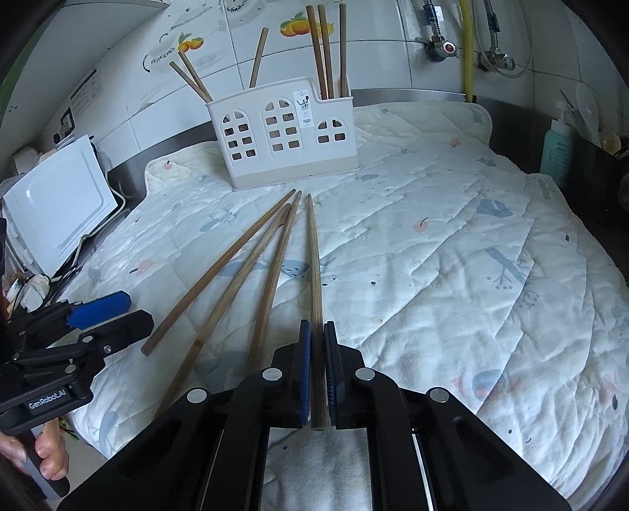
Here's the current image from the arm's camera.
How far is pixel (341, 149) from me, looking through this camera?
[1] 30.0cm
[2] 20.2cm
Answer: [1]
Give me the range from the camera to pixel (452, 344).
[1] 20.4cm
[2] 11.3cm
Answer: [2]
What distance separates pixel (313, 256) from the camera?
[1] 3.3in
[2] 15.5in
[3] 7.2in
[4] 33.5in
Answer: [3]
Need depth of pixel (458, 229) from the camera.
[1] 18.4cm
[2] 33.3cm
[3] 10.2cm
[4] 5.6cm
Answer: [1]
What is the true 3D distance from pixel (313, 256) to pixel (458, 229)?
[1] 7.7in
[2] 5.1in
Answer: [2]
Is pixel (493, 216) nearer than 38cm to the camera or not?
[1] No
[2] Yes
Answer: [2]
